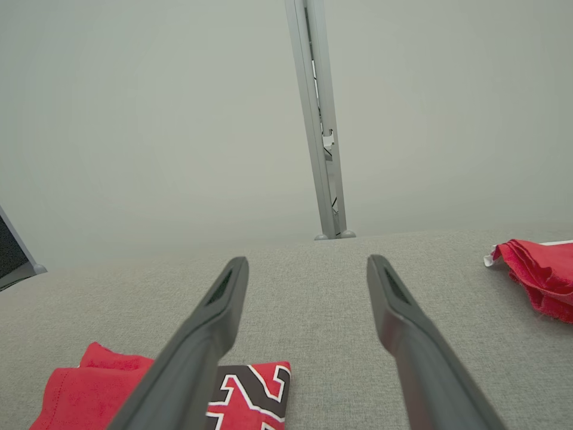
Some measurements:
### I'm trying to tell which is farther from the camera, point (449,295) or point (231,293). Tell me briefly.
Looks like point (449,295).

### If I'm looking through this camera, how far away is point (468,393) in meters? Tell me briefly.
Around 0.056 m.

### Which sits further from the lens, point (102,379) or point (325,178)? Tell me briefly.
The more distant is point (325,178).

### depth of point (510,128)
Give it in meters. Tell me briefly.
Somewhere near 0.612 m.

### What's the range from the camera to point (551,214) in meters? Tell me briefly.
Looks like 0.654 m.

